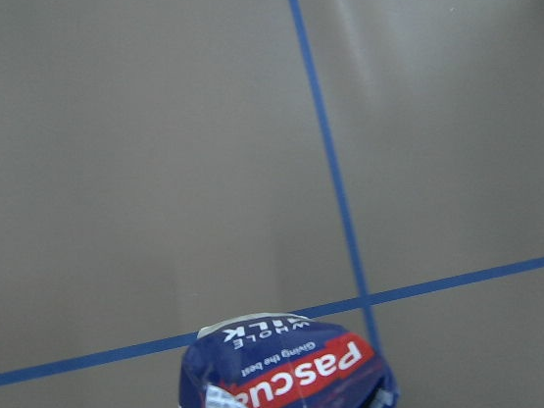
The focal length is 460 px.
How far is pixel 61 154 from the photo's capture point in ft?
1.413

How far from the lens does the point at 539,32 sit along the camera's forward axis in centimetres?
56.7

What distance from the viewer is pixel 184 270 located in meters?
0.424

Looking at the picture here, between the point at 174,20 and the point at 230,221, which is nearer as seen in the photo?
the point at 230,221

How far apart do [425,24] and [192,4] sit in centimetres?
27.0

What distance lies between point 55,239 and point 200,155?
15.7cm

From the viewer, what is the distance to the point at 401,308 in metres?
0.450

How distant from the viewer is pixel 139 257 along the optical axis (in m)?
0.420

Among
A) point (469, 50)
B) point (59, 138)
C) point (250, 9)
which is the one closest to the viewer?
point (59, 138)

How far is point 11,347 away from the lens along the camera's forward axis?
38.2 cm

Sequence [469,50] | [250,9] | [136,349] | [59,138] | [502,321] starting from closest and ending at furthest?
[136,349]
[59,138]
[502,321]
[250,9]
[469,50]

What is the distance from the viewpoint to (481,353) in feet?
1.486

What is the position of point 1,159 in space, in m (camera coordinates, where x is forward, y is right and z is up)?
(0.420, -0.254, 0.042)

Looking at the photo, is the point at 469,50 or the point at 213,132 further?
the point at 469,50

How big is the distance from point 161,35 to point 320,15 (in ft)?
0.589

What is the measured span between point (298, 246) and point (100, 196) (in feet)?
0.642

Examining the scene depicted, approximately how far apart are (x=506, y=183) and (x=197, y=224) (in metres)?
0.336

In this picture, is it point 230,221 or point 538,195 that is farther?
point 538,195

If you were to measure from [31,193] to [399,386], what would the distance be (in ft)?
1.274

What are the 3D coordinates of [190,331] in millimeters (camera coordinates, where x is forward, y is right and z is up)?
(411, -74, -116)

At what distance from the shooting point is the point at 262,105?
1.572ft

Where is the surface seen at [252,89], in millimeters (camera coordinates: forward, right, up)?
(482, -21, 121)

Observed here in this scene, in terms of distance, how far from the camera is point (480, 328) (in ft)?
1.505
